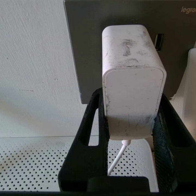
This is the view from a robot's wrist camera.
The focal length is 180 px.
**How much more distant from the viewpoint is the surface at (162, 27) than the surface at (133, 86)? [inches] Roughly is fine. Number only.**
1

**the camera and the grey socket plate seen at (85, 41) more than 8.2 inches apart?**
no

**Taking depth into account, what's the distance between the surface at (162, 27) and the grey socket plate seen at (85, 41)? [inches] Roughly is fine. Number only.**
2

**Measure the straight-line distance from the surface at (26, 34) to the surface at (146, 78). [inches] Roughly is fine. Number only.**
4

